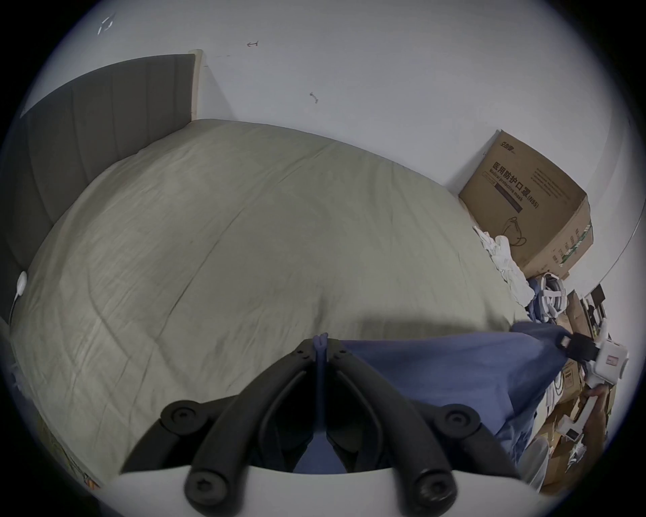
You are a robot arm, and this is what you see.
3D dist point (308, 321) to point (190, 151): 22.5 in.
3D dist point (404, 169) to point (266, 122): 27.2 in.
3D dist point (257, 387) to point (262, 130): 33.4 in.
